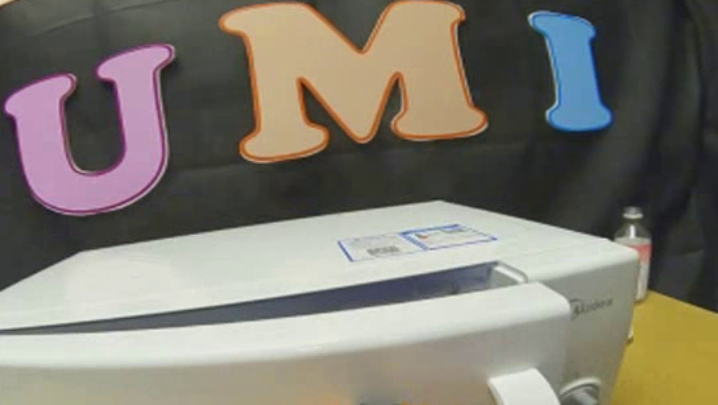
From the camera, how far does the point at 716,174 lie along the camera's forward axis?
0.692 metres

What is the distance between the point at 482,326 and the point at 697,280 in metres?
0.973

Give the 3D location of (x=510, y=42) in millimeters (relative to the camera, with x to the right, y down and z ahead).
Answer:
(237, -301, 605)

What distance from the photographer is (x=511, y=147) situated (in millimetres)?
632

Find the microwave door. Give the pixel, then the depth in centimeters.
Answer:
[223,392], 13.0 centimeters

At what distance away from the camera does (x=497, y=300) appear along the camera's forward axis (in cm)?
15.1

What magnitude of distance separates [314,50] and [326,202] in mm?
247

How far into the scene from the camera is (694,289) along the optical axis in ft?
2.432

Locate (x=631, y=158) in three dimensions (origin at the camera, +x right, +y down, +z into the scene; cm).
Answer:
(50.7, -11.2, 66.7)

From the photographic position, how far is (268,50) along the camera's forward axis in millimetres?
545

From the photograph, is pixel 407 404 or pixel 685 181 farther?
pixel 685 181

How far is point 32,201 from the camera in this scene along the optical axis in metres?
0.505

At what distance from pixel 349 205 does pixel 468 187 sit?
18.5 centimetres

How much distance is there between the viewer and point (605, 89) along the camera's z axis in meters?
0.655

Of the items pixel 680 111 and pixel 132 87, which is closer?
pixel 132 87

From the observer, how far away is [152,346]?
132 mm

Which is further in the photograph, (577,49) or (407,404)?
(577,49)

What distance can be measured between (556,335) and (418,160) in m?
0.484
